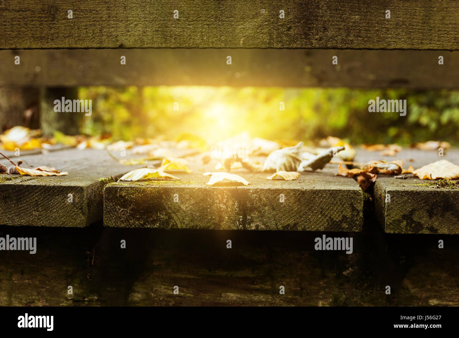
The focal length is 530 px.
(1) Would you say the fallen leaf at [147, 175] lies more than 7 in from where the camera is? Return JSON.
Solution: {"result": true}
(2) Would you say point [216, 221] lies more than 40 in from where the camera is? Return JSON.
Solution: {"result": false}
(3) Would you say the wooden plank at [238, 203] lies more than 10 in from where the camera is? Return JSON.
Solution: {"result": true}
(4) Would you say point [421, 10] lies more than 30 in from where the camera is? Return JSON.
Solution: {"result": false}
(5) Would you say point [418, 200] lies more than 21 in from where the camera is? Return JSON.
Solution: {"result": false}
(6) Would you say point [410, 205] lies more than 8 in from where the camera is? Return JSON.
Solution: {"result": true}
